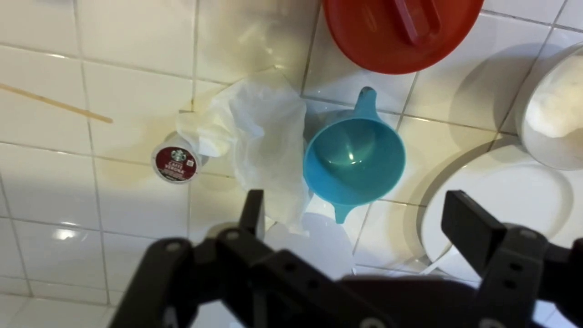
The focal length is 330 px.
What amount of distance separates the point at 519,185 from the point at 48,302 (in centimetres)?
65.7

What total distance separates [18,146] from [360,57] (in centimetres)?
38.5

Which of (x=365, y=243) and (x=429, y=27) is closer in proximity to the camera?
(x=429, y=27)

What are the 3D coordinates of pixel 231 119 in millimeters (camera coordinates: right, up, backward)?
(-66, 49, -363)

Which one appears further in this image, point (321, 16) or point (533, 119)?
point (533, 119)

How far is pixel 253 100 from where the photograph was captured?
1.158 ft

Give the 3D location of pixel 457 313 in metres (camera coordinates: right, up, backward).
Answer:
(0.041, -0.037, -0.083)

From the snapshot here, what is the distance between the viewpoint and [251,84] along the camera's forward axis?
1.130 ft

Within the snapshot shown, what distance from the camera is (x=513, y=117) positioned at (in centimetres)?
36.3

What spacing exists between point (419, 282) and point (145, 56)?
33.0 cm

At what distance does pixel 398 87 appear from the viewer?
1.138ft

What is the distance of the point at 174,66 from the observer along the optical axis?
13.22 inches

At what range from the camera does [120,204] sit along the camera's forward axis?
41.4cm

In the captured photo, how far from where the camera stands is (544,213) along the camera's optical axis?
1.357ft

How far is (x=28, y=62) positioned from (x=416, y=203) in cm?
45.2

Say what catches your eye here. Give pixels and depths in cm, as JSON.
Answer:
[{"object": "white plate", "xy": [506, 196], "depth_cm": 40.0}, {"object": "coffee pod", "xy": [176, 164], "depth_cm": 33.6}, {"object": "napkin", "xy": [273, 132], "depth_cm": 37.1}, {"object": "blue two-handled cup", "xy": [355, 173], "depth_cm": 37.2}]

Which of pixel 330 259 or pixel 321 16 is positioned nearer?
pixel 321 16

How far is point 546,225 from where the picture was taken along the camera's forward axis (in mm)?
423
